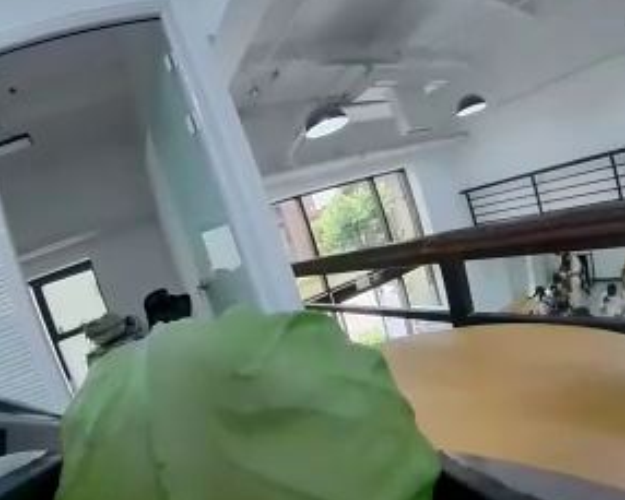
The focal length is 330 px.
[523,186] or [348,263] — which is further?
[523,186]

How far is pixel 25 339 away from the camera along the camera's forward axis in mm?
909

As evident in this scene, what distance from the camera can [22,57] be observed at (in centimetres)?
105.5

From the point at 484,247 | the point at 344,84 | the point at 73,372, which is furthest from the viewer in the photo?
the point at 344,84

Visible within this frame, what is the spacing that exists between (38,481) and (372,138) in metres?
6.37

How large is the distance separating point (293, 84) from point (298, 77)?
125 mm

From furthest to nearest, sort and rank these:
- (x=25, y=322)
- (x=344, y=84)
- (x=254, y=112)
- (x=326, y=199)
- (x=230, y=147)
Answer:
(x=326, y=199), (x=344, y=84), (x=254, y=112), (x=230, y=147), (x=25, y=322)

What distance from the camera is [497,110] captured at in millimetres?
5876

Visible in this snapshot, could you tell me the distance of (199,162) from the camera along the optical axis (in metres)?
1.50

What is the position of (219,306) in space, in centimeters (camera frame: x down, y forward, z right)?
(35.2, 196.9, -57.4)

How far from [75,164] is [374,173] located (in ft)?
17.35

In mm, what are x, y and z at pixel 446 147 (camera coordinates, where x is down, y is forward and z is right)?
(-2205, 7054, 2911)

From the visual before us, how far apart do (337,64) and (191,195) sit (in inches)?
154.79

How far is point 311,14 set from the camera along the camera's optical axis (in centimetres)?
354.1

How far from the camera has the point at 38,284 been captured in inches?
133.80

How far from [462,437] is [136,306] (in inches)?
171.81

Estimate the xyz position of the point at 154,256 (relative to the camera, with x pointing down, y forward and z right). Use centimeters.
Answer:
(5.7, 411.1, -213.0)

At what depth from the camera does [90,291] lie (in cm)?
375.3

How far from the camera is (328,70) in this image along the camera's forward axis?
4796mm

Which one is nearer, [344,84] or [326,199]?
[344,84]

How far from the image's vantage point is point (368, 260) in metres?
1.22

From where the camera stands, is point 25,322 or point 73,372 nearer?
point 25,322

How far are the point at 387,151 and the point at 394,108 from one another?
1.82 meters
